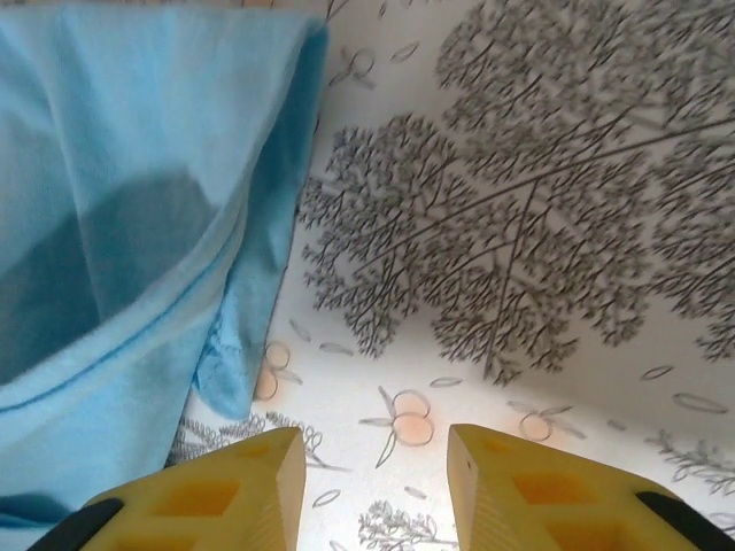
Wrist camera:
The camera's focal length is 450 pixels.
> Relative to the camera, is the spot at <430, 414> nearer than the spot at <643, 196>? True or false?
false
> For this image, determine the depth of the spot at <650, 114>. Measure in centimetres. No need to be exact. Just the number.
9
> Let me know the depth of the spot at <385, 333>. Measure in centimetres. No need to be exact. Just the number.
12
